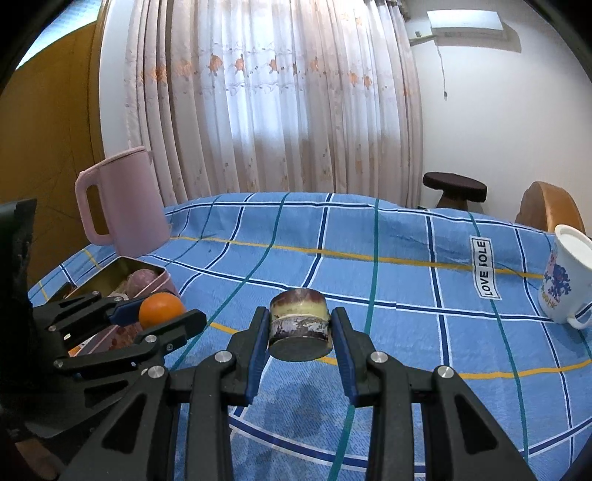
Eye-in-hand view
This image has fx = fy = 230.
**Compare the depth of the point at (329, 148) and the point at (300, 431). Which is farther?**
The point at (329, 148), it's more distant.

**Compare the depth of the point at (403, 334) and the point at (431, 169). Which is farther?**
The point at (431, 169), it's more distant.

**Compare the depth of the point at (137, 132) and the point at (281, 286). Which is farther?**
The point at (137, 132), it's more distant.

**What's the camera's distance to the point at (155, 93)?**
Depth: 64.7 centimetres.

